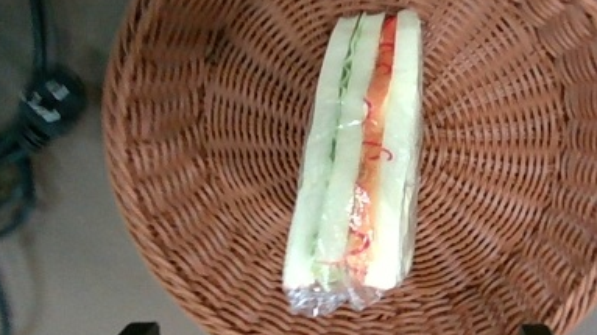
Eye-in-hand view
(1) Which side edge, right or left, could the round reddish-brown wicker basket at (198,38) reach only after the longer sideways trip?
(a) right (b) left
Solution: a
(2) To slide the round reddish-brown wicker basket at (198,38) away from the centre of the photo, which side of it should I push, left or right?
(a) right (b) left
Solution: a
